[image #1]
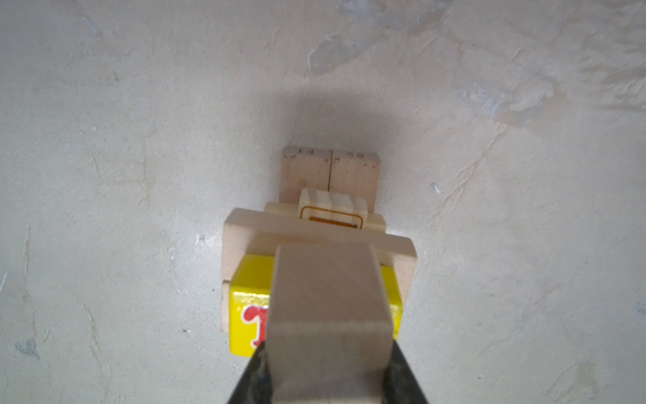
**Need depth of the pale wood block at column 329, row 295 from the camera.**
The pale wood block at column 329, row 295 sits about 3.3 in away.

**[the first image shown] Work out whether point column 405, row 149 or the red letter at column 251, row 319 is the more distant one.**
The farther one is point column 405, row 149.

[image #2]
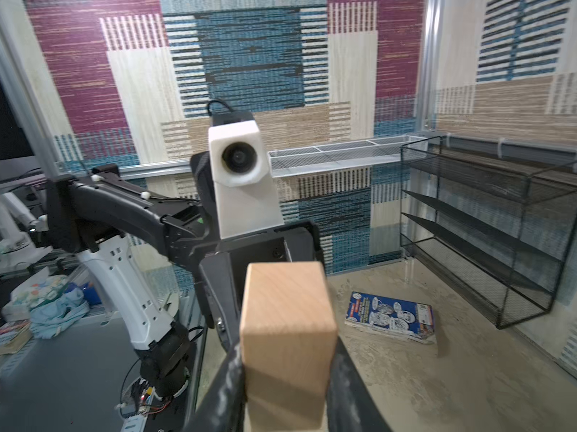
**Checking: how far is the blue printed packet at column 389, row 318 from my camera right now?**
Estimated at 23.4 in.

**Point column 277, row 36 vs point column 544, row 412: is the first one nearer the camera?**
no

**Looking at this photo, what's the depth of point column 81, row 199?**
13.5 in from the camera.

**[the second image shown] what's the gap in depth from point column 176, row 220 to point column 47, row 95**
Something like 10.6 in.

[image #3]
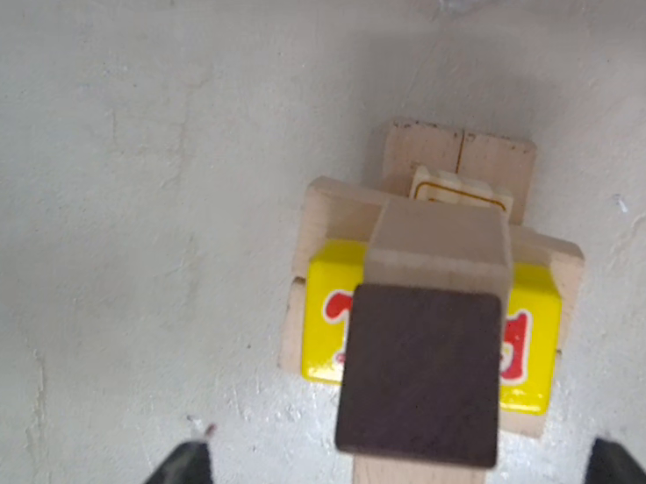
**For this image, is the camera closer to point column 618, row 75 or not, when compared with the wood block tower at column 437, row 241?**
no

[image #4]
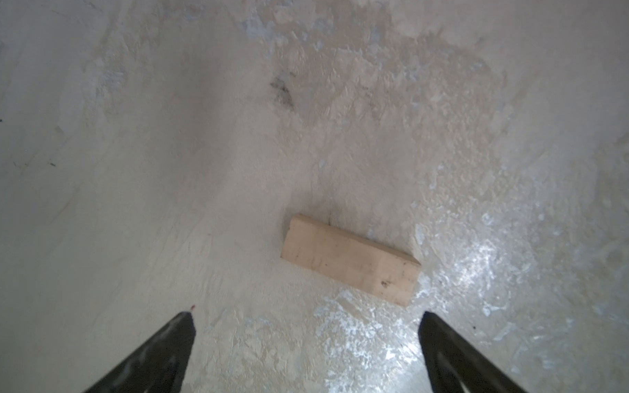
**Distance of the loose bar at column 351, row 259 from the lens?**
5.2 in from the camera.

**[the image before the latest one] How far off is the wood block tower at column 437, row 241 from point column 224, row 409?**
roughly 6.0 in

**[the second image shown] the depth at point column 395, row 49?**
26.5 in or so.

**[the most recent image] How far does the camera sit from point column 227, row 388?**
Its depth is about 6.3 in.

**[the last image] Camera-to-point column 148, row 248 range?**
I'd say 6.4 in.

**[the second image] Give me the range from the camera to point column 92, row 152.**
The camera is 24.3 in from point column 92, row 152.

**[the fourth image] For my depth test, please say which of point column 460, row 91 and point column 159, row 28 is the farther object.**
The farther one is point column 159, row 28.

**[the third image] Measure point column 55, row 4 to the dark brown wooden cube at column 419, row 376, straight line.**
approx 7.6 in

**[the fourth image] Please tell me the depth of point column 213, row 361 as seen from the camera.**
Maybe 6.3 in.

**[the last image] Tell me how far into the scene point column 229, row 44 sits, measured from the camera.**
It's about 5.8 in away.

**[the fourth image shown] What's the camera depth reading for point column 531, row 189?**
I'd estimate 5.2 in.

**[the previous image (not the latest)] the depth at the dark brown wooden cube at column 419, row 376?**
I'd say 4.5 in.

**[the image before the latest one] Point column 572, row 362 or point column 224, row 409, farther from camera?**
That would be point column 224, row 409.

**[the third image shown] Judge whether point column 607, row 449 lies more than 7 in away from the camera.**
no

